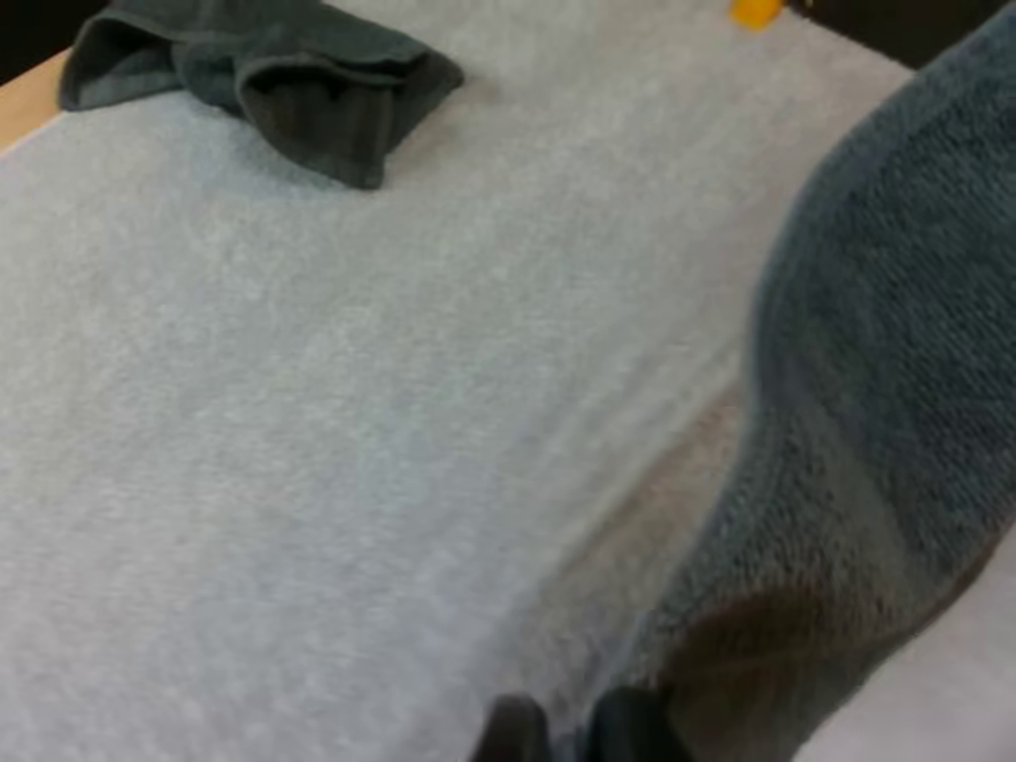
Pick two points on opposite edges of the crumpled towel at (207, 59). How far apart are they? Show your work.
True span ≈ 19.0 cm
Opposite edges: (83, 27), (424, 117)
Apparent span = √((424 − 83)² + (117 − 27)²) = 353 px
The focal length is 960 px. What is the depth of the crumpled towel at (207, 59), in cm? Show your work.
Distance = focal length × true span ÷ apparent span = 960 × 19.0 ÷ 353 = 51.7 cm
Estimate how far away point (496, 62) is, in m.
0.580
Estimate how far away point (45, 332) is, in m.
0.454
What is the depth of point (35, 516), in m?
0.410
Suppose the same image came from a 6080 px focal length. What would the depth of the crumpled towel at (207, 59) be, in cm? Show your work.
Distance = focal length × true span ÷ apparent span = 6080 × 19.0 ÷ 353 = 327.3 cm
